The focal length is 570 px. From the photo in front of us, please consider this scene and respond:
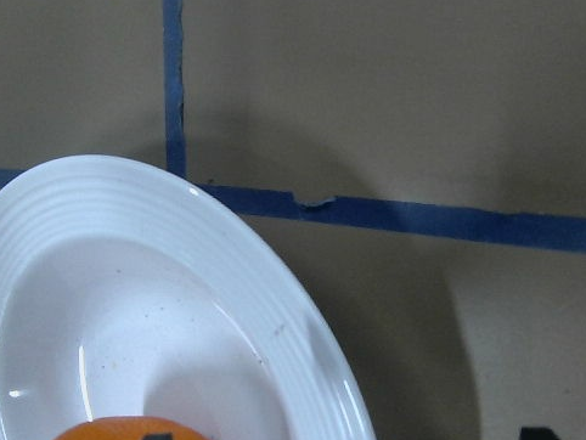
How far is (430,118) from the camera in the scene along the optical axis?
0.558 feet

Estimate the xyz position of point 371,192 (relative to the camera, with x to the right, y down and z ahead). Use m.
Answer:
(0.025, -0.009, 0.183)

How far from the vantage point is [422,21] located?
16.8cm

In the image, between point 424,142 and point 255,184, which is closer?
point 424,142

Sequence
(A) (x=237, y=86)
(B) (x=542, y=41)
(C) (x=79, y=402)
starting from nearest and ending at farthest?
(B) (x=542, y=41), (A) (x=237, y=86), (C) (x=79, y=402)

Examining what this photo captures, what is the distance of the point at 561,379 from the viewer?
160 millimetres

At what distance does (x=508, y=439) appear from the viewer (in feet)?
0.56

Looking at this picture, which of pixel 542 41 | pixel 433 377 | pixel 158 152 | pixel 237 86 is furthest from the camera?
pixel 158 152

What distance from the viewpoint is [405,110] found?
0.571ft

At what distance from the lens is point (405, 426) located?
188mm

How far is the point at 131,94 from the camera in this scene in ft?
0.76

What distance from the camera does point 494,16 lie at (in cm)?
15.8

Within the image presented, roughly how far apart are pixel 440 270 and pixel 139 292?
12.5 cm

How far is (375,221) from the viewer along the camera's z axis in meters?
0.18

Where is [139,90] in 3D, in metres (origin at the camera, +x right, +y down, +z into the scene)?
(-0.061, -0.052, 0.229)

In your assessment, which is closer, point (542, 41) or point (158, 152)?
point (542, 41)

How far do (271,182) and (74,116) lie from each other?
4.15 inches

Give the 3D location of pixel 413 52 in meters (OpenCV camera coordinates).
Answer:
(0.036, -0.050, 0.171)

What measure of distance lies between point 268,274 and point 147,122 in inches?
3.86

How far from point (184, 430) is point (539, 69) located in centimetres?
17.6

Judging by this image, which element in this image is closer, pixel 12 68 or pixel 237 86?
pixel 237 86

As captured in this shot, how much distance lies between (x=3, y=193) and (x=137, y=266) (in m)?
0.06

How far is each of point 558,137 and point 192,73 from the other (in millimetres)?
130
